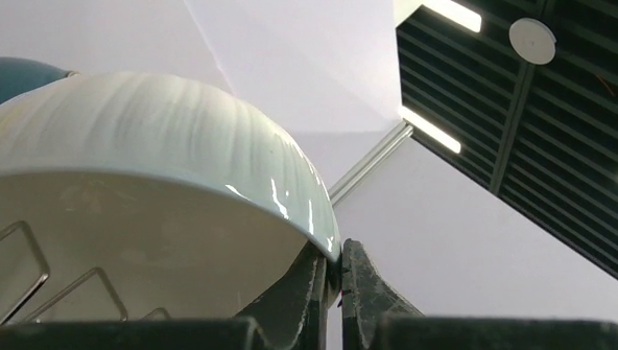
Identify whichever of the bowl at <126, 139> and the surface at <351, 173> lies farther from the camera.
The surface at <351, 173>, I'd say.
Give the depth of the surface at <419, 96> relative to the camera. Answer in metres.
I'd estimate 3.064 m.
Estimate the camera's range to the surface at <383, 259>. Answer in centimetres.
Its depth is about 97.9 cm.
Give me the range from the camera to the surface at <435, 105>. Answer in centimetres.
Maybe 300.4 cm.
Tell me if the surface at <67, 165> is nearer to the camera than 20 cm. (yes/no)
yes
